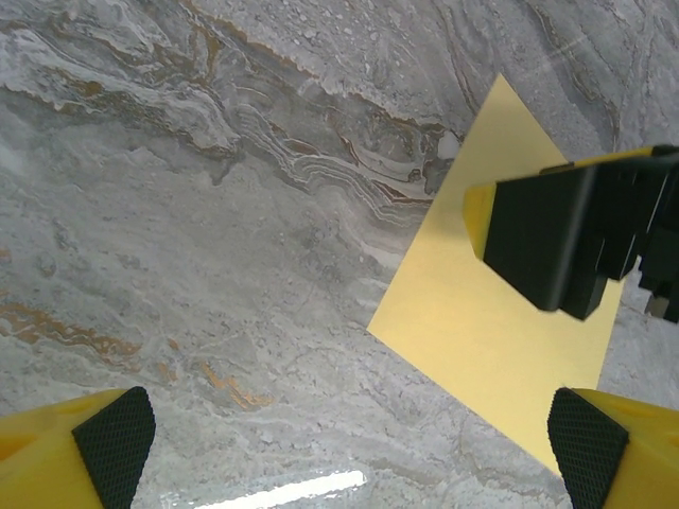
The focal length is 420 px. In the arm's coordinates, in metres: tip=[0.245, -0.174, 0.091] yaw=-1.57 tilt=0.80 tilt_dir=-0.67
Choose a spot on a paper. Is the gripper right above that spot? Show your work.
Paper: pixel (501, 354)
Going straight down, the gripper lands at: (237, 372)
Offset right in the picture ≈ 0.156 m
Offset up in the picture ≈ -0.001 m
Picture right, in the arm's axes = (cos(yaw), sin(yaw)) = (cos(-1.57), sin(-1.57)) = (0.001, -1.000)
Picture up, in the arm's axes = (-sin(yaw), cos(yaw)) = (1.000, 0.001)
Move = offset right × picture right + offset up × picture up = 0.156 × (0.001, -1.000) + (-0.001) × (1.000, 0.001) = (-0.001, -0.156) m
Goal = tip + move = (0.245, -0.174) + (-0.001, -0.156) = (0.244, -0.330) m
Length of the move = √((-0.001)² + (-0.156)²) = 0.156 m
Lined up (within 0.02 m)? 0.156 ≥ 0.02, so no
